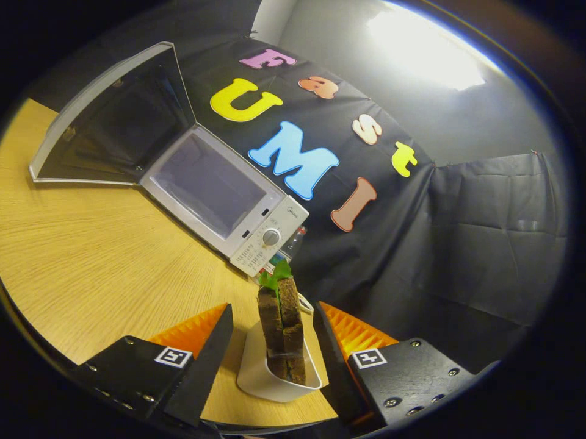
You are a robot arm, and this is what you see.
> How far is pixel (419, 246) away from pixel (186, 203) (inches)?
The distance is about 41.4in.
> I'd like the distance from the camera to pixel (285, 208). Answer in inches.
Looks like 18.5in.
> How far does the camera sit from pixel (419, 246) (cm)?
I'd estimate 89.9cm.
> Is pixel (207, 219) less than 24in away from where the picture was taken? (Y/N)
Y.
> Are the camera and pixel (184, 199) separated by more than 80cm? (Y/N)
N.
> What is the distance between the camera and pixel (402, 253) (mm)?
I'd say 911mm.
